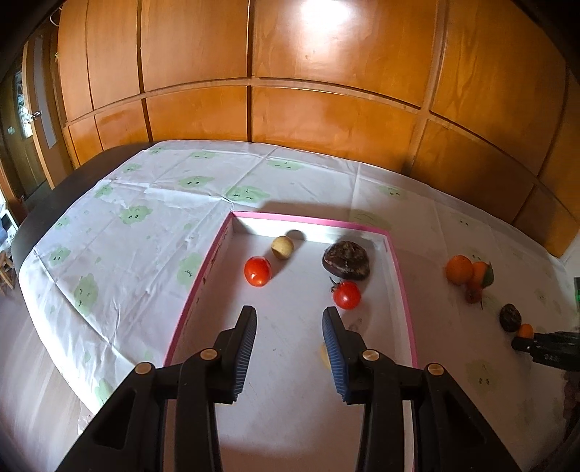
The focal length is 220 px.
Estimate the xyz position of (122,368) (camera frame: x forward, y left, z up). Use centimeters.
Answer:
(14.1, 15.2, -10.6)

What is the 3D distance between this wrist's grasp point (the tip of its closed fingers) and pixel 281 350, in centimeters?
6.3

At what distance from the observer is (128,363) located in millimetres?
145

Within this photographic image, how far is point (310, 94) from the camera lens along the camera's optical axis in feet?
1.250

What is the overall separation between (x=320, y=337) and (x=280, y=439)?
95 mm

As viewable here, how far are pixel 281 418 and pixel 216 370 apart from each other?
10.4 cm

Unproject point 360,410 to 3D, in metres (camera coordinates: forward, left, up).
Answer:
(0.138, -0.057, -0.125)

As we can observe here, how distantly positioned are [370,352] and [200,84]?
0.621 m

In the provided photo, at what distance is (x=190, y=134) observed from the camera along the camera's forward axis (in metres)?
0.525

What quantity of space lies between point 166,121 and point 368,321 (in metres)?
0.705

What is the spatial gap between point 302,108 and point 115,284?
46.8cm

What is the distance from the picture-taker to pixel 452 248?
0.926 ft

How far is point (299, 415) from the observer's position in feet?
0.446

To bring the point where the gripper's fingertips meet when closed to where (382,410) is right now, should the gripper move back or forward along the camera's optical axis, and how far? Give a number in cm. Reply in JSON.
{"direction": "back", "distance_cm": 8.2}

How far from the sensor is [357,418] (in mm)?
134

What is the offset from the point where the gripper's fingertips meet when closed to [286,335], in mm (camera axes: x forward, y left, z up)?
(52, 1, -36)

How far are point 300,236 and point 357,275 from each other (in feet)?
0.273

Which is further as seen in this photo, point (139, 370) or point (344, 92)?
point (344, 92)

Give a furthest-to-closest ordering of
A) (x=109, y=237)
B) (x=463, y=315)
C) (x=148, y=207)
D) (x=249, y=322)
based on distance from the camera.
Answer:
(x=148, y=207) → (x=109, y=237) → (x=463, y=315) → (x=249, y=322)

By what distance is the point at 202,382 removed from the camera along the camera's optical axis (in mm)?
61

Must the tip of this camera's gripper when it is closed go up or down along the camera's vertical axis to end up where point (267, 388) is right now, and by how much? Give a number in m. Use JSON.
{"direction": "down", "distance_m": 0.070}

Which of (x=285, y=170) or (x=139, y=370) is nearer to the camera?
(x=139, y=370)

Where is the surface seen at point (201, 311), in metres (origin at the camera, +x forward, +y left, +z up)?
(0.186, 0.079, -0.053)

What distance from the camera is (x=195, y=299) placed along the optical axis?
0.178 metres

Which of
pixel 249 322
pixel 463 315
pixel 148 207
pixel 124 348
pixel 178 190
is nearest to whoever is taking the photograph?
pixel 249 322

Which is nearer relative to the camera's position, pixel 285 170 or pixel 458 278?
pixel 458 278

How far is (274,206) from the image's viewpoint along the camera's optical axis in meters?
0.303
